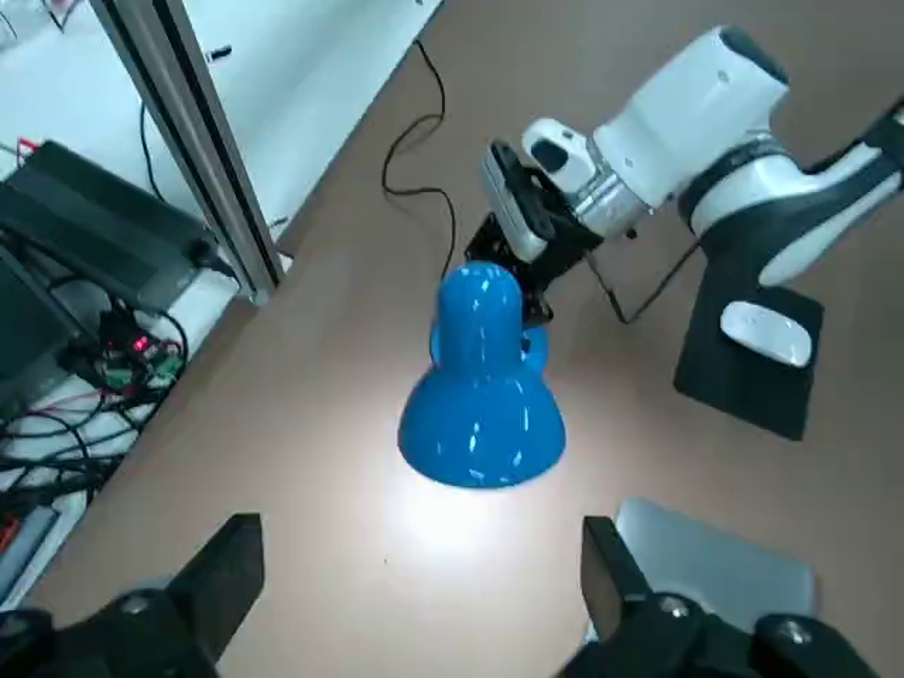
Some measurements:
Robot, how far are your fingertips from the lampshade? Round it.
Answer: Looks like 7 inches.
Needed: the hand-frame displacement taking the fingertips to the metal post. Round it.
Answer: The move is 8 inches to the left, 7 inches up and 12 inches forward.
